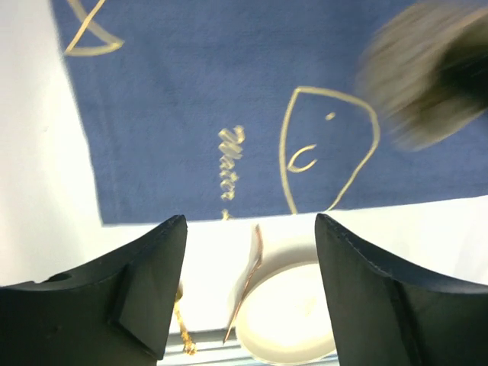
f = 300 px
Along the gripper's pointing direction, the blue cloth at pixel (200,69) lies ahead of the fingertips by 7.4 in.
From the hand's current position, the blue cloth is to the left.
